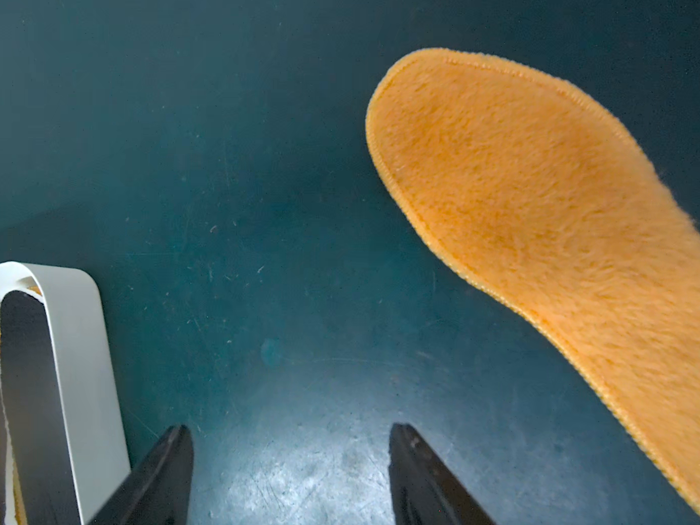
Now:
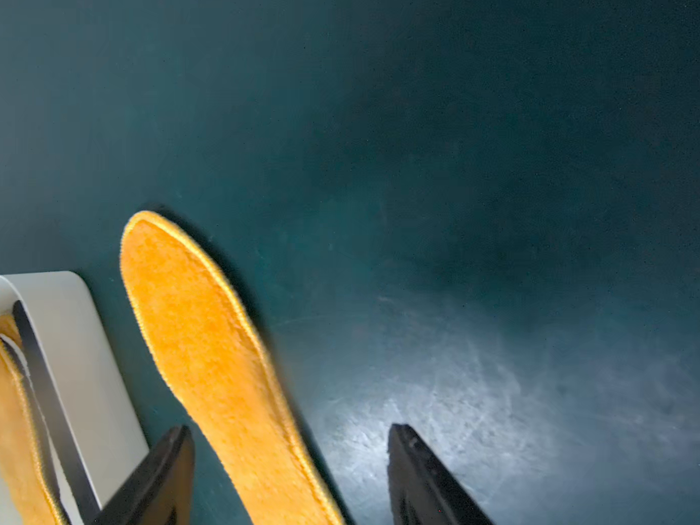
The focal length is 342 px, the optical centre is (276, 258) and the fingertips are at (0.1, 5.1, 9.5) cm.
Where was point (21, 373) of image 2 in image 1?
out of view
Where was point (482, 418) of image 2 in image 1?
[490, 467]
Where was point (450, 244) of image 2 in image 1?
[486, 318]
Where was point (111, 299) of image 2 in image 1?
[116, 308]
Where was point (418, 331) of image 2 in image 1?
[448, 385]
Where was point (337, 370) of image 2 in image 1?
[365, 410]
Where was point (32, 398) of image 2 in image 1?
out of view
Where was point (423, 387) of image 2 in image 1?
[443, 435]
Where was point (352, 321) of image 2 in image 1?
[389, 368]
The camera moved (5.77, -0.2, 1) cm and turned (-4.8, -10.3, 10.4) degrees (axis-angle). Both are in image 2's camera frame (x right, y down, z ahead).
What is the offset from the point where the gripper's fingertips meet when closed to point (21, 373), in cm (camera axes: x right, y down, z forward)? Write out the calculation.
Same point in image 1: out of view, so can't triangulate
Depth: about 25.9 cm
Right of the camera: about -19.4 cm
Down from the camera: about 8.2 cm
From the fingertips = (right, down, depth) - fingertips = (-19.4, 8.2, 25.9) - (0.1, 5.1, 9.5) = (-19.5, 3.1, 16.4) cm
Would closing now pinch that exact spot? no
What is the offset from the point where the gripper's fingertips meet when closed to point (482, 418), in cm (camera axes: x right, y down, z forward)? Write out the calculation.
Same point in image 1: (490, 467)
Lens distortion: small
Corrected for the turn = (490, 467) rotated by (4.8, 10.3, -10.4) degrees = (612, 406)
Parallax in x = 612 - 482 = 130 px
Pixels from centre = 612 - 276 = 336 px
Depth = (focal length * move right - pixels from centre * move ahead) / parallax = (342 * 5.77 - 336 * 1) / 130 = (1973.34 - 336) / 130 = 1637.34 / 130 = 12.6 cm
Right of the camera: about 7.6 cm
Down from the camera: about 5.5 cm
From the fingertips = (right, down, depth) - fingertips = (7.6, 5.5, 12.6) - (0.1, 5.1, 9.5) = (7.5, 0.4, 3.1) cm
Would closing now pinch that exact spot? no
